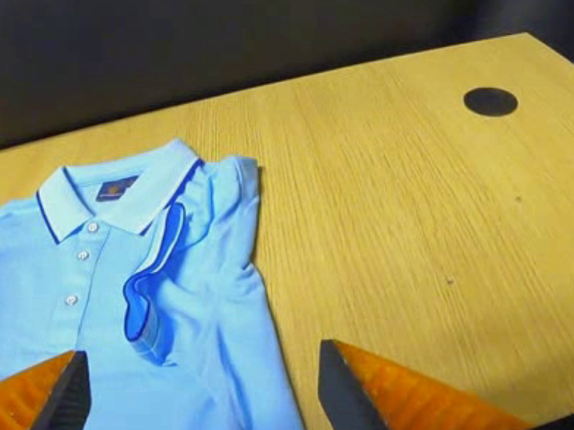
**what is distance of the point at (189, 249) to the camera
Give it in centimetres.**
~34.8 cm.

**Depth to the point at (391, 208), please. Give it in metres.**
~0.357 m.

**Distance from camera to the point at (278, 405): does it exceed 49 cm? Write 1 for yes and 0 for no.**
0

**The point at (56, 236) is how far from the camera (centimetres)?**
~38.5 cm.

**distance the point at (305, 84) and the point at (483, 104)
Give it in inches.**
~8.2 in.

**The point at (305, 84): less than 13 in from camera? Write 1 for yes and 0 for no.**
0

